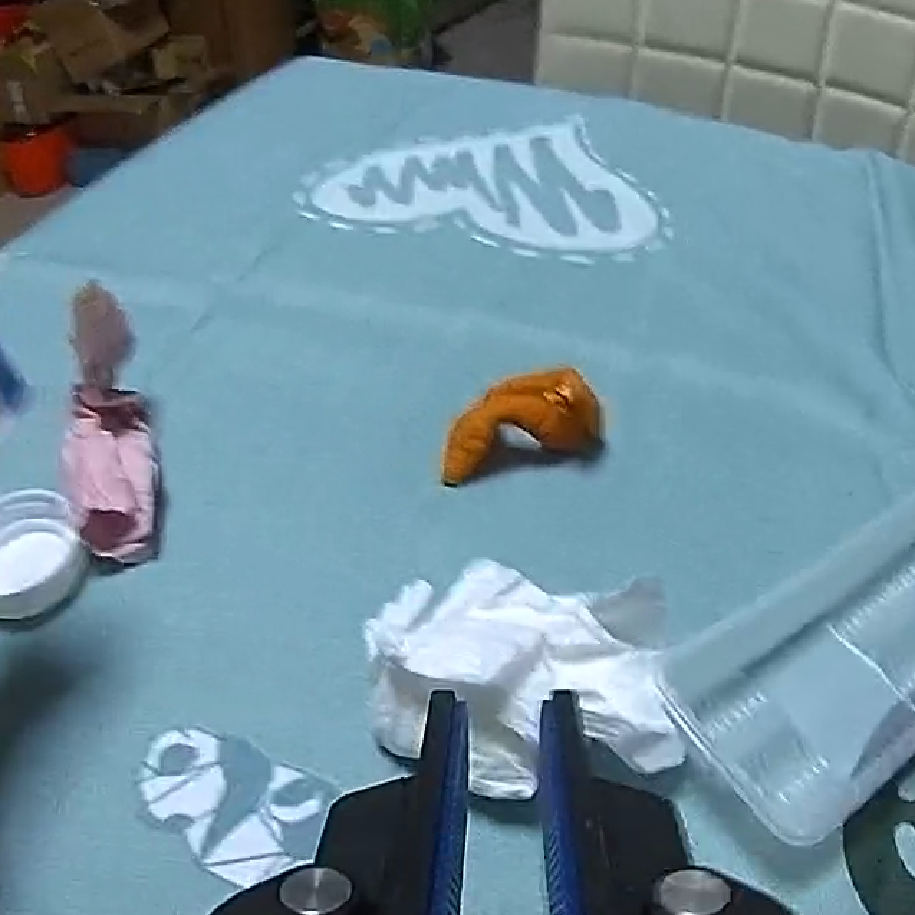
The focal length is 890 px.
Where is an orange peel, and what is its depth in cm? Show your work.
Location: (563, 410)
Endpoints: (446, 441), (597, 402)
Apparent span = sqrt((597 - 446)^2 + (441 - 402)^2) = 156 px
Actual span ≈ 4.5 cm
Depth = focal length * actual span / apparent span = 890 * 4.5 / 156 = 25.7 cm
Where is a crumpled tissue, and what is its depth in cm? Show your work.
Location: (490, 635)
Endpoints: (371, 701), (660, 653)
Apparent span = sqrt((660 - 371)^2 + (701 - 653)^2) = 293 px
Actual span ≈ 6.3 cm
Depth = focal length * actual span / apparent span = 890 * 6.3 / 293 = 19.1 cm
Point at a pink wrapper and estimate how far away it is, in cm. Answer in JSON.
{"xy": [109, 470], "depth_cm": 23.1}
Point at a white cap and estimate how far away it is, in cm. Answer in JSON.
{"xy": [19, 563], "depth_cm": 22.5}
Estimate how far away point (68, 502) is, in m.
0.234
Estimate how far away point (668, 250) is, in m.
0.356
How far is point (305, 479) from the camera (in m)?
0.257
